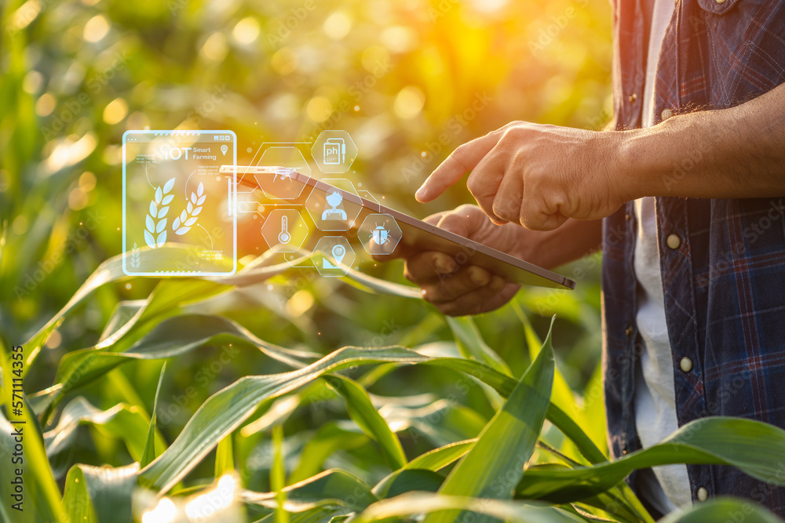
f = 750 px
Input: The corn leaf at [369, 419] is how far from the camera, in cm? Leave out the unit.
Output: 51.6
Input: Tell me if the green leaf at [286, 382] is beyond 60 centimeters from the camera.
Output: no
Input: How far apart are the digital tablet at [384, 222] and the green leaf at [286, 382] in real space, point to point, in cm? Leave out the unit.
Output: 12.8
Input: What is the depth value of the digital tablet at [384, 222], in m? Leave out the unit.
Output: 0.516
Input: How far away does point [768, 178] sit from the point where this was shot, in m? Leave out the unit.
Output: 0.436
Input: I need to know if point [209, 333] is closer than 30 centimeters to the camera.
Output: no
